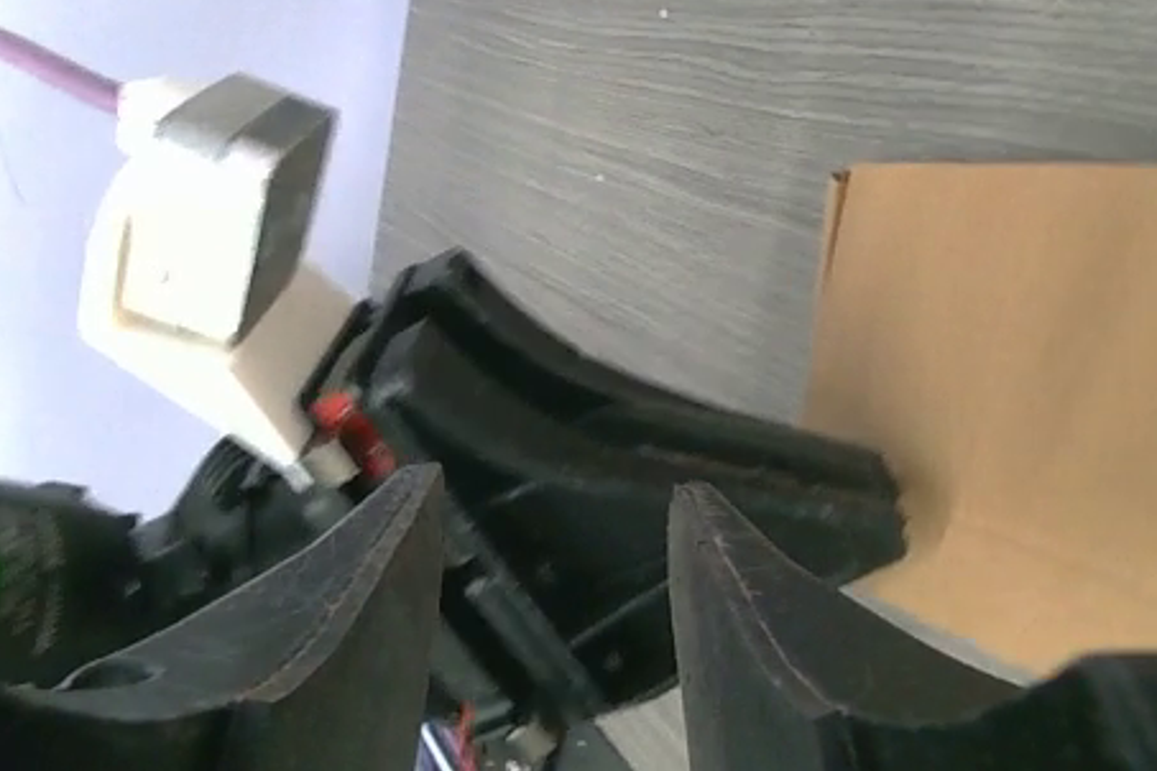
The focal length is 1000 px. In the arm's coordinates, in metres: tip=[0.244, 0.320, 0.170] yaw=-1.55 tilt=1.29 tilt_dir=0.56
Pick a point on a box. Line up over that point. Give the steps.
Box: at (1109, 366)
Going straight down, the gripper lands at: (1057, 489)
Offset right in the image ~ 0.013 m
Offset up in the image ~ 0.025 m
Image right, in the arm's axes = (cos(yaw), sin(yaw)) = (cos(-1.55), sin(-1.55)) = (0.021, -1.000)
Image up, in the arm's axes = (-sin(yaw), cos(yaw)) = (1.000, 0.021)
Move = offset right * image right + offset up * image up = 0.013 * (0.021, -1.000) + 0.025 * (1.000, 0.021) = (0.025, -0.012) m
New position = tip + move = (0.244, 0.320) + (0.025, -0.012) = (0.269, 0.308) m
Distance to move = sqrt(0.025**2 + (-0.012)**2) = 0.028 m
Already lined up (within 0.02 m)? 0.028 >= 0.02, so no
